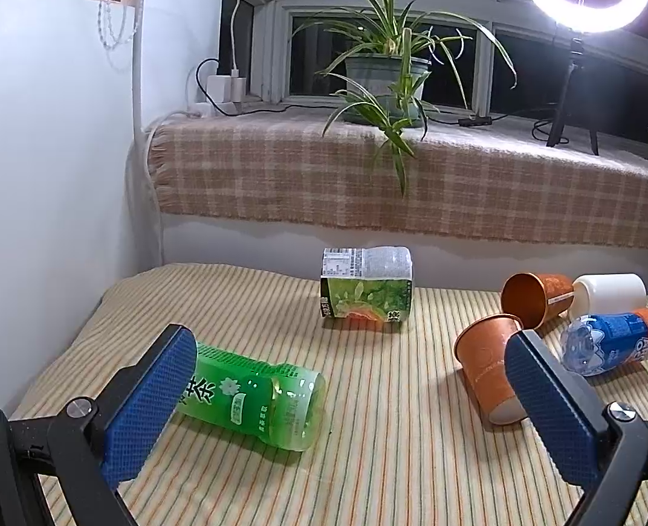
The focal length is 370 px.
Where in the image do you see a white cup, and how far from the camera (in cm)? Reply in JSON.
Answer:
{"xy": [612, 293], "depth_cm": 35.5}

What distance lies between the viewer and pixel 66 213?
0.391 meters

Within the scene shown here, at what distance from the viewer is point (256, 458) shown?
0.257m

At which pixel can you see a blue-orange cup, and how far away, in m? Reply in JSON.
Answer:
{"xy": [612, 340], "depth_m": 0.286}

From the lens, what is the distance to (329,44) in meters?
1.108

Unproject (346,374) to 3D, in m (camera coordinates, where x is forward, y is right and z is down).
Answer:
(0.350, 0.020, 0.109)

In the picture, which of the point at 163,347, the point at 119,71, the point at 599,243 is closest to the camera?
the point at 163,347

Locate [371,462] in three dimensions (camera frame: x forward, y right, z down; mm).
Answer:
(258, 34, 156)

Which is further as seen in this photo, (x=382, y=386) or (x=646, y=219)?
(x=646, y=219)

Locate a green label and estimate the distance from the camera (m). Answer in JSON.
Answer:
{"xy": [367, 287], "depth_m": 0.384}

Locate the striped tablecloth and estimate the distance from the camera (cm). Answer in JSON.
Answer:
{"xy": [376, 476], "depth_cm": 24.6}

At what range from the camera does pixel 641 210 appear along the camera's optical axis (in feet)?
1.435

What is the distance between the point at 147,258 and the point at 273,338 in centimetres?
31.6

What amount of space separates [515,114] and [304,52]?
0.767 m

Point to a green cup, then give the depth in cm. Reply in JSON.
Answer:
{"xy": [255, 401], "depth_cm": 24.7}

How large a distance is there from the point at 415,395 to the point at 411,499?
0.112 m

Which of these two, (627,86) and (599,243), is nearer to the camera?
(599,243)

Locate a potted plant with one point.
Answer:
(384, 82)

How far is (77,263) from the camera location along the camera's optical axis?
423 millimetres

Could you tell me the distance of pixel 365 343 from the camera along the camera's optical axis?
1.286 feet

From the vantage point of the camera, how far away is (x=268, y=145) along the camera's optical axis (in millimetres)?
486

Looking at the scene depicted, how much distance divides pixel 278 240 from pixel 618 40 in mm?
1433

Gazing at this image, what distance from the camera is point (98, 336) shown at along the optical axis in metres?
0.365
